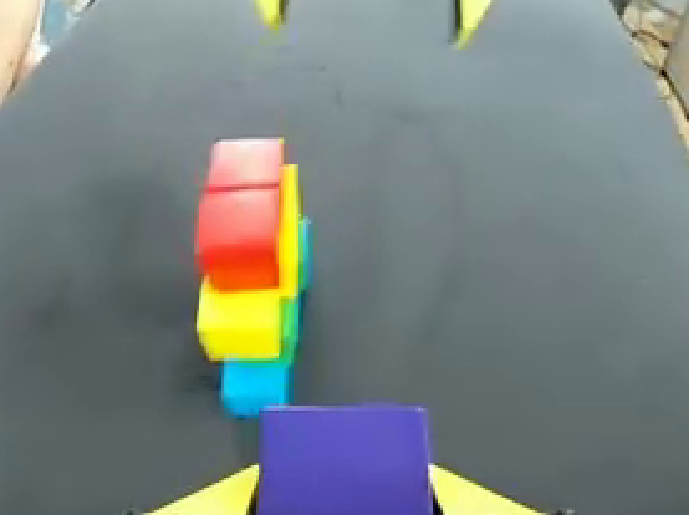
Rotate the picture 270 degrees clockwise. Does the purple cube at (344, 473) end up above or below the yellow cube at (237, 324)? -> above
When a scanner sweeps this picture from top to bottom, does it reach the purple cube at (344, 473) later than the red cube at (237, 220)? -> yes
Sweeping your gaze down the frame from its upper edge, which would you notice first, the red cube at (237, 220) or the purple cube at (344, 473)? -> the red cube
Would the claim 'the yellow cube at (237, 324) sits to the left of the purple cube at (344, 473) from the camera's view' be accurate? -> yes
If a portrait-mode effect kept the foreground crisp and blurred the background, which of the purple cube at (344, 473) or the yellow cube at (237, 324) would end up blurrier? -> the yellow cube
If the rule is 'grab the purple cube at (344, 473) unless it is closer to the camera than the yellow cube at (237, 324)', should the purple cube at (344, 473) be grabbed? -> no
